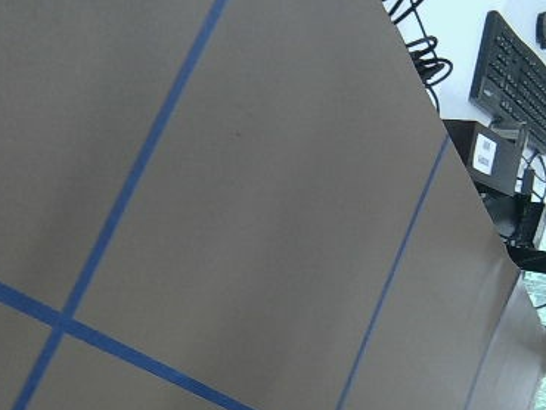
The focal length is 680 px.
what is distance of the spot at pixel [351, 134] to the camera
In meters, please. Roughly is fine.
Around 0.66m

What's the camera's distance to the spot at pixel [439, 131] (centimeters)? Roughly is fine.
Around 82cm

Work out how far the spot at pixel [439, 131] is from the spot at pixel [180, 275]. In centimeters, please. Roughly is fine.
Around 43cm

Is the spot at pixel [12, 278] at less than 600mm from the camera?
Yes

